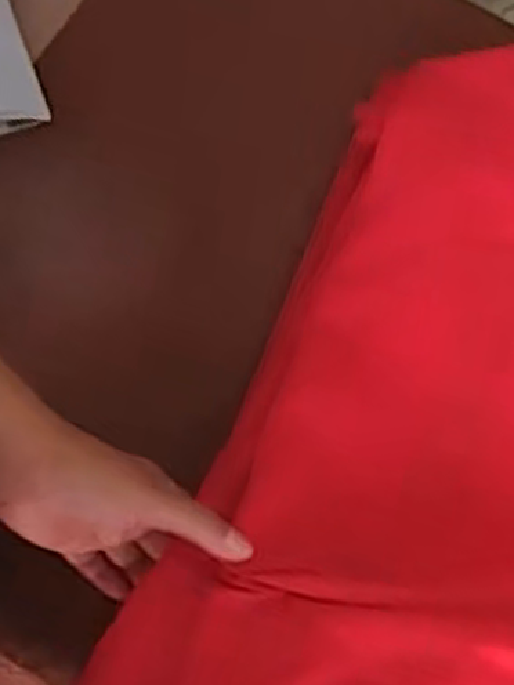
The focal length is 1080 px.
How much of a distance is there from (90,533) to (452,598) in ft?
0.600

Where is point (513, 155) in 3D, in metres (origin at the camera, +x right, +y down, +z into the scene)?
(0.144, -0.105, 0.607)

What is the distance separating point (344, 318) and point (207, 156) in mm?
212

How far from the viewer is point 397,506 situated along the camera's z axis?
1.770 feet

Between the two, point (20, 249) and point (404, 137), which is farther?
point (20, 249)

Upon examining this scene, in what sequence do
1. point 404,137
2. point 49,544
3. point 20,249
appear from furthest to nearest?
1. point 20,249
2. point 404,137
3. point 49,544

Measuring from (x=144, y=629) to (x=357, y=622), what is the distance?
101mm

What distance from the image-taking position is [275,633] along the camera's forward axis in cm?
49.7

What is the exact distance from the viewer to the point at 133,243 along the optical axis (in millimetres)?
717

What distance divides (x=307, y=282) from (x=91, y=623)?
224mm

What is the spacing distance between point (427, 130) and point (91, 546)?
0.985 ft

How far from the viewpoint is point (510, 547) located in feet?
1.718

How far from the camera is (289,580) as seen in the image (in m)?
0.512

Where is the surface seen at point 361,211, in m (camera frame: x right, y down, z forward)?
(0.060, -0.076, 0.626)

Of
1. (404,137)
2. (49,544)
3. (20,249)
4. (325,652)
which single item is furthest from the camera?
(20,249)

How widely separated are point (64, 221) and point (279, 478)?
0.264m

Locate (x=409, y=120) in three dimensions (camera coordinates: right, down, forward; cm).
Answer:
(8.9, -12.9, 62.9)

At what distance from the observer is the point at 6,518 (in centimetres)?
51.4

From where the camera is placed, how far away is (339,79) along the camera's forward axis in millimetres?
779

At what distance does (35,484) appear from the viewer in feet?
1.632

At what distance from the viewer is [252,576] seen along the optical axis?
0.516m

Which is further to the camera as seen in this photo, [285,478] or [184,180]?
[184,180]
